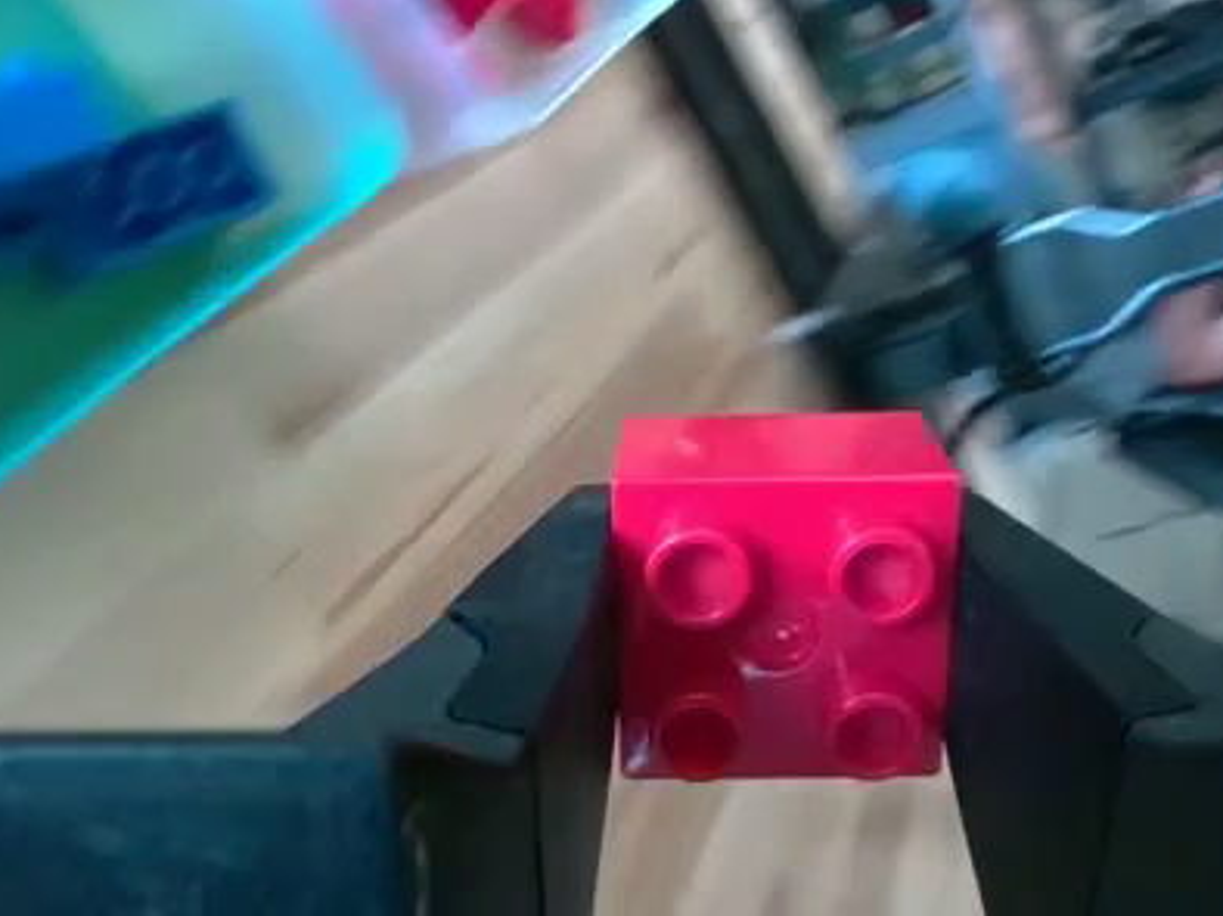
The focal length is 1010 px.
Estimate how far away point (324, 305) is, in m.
0.330
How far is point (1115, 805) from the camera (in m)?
0.064
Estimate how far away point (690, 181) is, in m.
0.548
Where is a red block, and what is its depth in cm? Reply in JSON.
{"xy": [780, 510], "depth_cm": 8.9}
